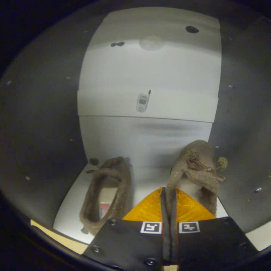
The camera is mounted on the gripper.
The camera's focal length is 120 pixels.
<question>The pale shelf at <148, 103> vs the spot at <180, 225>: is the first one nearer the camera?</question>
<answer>No.</answer>
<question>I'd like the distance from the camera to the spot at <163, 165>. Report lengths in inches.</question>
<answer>13.0in.</answer>
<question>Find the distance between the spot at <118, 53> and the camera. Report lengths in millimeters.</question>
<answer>231mm.</answer>
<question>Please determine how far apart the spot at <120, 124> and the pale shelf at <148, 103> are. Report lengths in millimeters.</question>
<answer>86mm.</answer>
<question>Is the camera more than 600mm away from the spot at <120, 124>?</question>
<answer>No.</answer>
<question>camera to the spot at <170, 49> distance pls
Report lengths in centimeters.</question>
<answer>21.4cm.</answer>
